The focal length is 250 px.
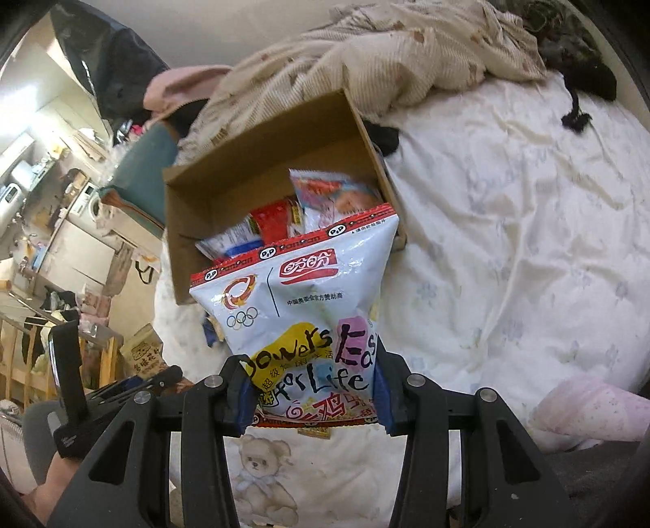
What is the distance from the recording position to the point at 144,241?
3.048ft

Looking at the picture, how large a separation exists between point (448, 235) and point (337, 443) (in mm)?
256

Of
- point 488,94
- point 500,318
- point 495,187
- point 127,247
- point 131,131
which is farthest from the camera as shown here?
point 127,247

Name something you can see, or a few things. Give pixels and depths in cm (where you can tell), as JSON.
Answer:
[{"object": "pink cloth", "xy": [589, 406]}, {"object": "cardboard box", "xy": [260, 163], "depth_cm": 34.1}]

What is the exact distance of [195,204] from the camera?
0.364 meters

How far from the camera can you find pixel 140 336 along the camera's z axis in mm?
237

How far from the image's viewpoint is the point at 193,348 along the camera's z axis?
353mm

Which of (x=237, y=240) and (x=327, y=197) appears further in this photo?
(x=237, y=240)

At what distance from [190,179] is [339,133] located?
0.737 feet

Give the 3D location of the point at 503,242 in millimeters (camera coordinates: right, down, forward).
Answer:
(210, -30, 219)

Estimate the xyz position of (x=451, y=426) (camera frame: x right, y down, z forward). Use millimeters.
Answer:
(44, 50, 60)

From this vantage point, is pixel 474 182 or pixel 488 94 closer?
pixel 474 182

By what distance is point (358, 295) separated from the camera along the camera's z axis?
0.083m

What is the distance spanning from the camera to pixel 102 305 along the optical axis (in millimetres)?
1685

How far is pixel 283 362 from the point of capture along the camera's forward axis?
87 millimetres

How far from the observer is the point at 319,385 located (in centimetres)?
8.9

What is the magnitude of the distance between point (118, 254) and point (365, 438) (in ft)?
10.115

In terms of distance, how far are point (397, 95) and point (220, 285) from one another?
488 millimetres
